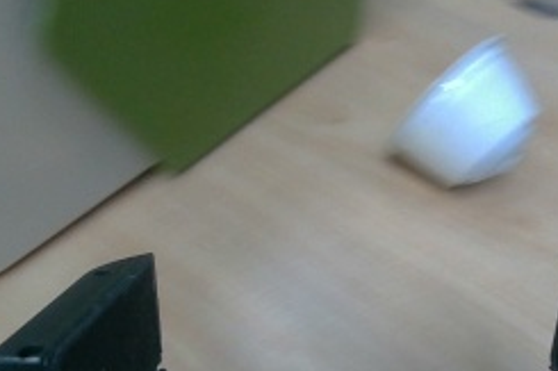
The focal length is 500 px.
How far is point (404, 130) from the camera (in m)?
0.180
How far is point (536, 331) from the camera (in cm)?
15.7
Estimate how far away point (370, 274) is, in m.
0.165
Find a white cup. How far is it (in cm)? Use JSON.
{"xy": [463, 133], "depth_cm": 16.9}
